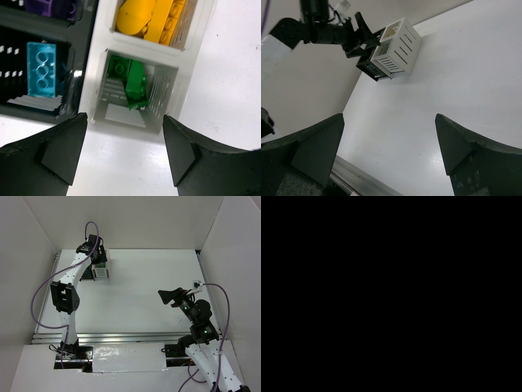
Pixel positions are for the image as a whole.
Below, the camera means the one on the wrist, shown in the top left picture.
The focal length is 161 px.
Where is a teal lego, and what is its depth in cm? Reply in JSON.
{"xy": [41, 69], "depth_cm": 19.2}
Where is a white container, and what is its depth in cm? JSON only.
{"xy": [147, 47], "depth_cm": 15.5}
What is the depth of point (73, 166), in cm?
11.7
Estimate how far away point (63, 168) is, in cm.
10.0
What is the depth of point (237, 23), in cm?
28.2
